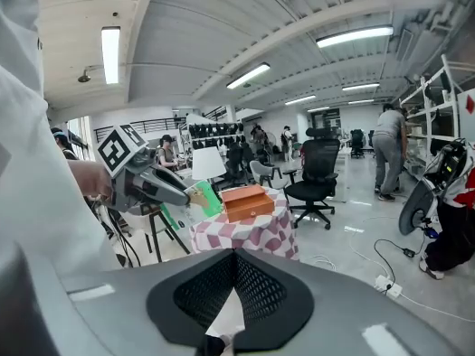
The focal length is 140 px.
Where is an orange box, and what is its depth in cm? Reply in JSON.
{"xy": [247, 201], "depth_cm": 76.2}
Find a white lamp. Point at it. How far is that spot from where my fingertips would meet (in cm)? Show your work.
Where the fingertips would meet: at (228, 247), depth ≈ 10.7 cm
White lamp: at (206, 163), depth ≈ 77.7 cm
Ahead = object depth - fingertip depth = 77.7 - 10.7 = 67.0 cm
Right of the fingertips ≈ -17.1 cm
Down from the fingertips ≈ -16.9 cm
Distance = sqrt(ahead^2 + right^2 + down^2) = sqrt(67.0^2 + (-17.1)^2 + (-16.9)^2) = 71.2 cm
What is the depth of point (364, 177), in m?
2.57
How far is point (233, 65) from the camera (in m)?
2.35
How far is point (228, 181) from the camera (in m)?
3.23
